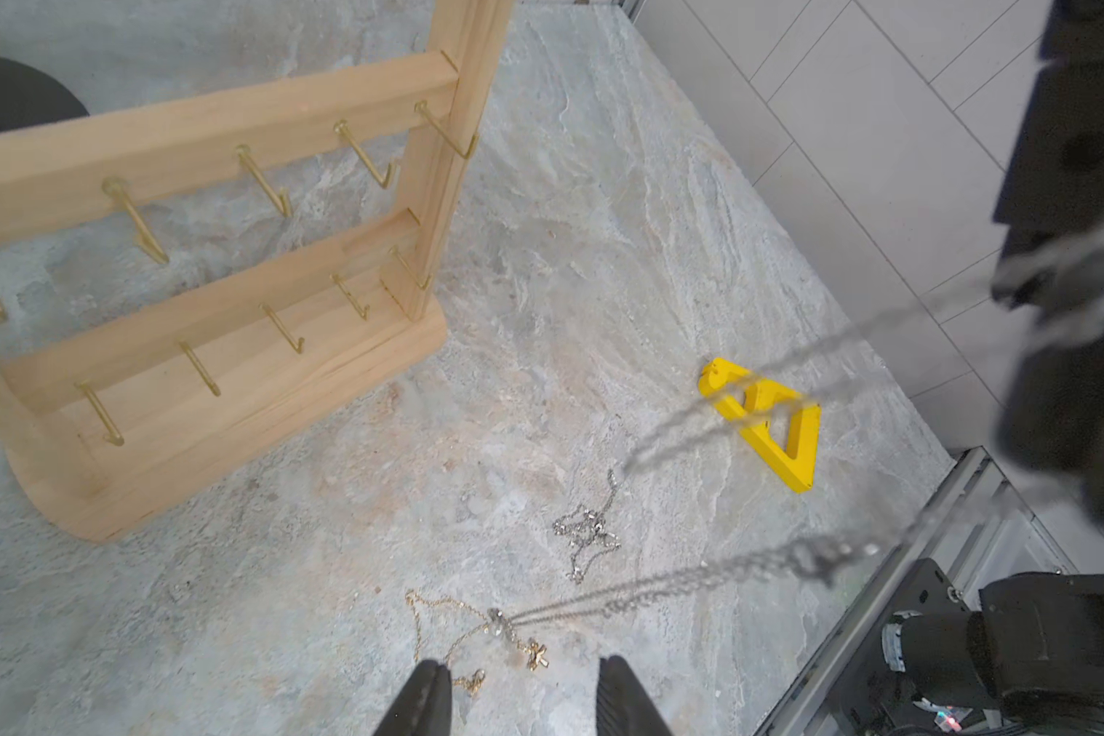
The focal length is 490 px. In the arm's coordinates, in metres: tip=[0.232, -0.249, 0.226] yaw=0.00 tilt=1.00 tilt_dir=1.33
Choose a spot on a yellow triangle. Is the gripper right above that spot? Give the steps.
Yellow triangle: at (801, 451)
Where the gripper would land: (387, 673)
Gap right in the picture ~ 0.340 m
Gap up in the picture ~ 0.165 m
Picture right, in the arm's axes = (cos(yaw), sin(yaw)) = (cos(0.00), sin(0.00)) = (1.000, 0.000)
Picture up, in the arm's axes = (-sin(yaw), cos(yaw)) = (0.000, 1.000)
Move = gap right * picture right + gap up * picture up = 0.340 * (1.000, 0.000) + 0.165 * (0.000, 1.000) = (0.340, 0.165) m
Target = tip + move = (0.232, -0.249) + (0.340, 0.165) = (0.572, -0.084) m
Distance to move = sqrt(0.340**2 + 0.165**2) = 0.378 m
Lined up (within 0.02 m)? 0.378 >= 0.02, so no
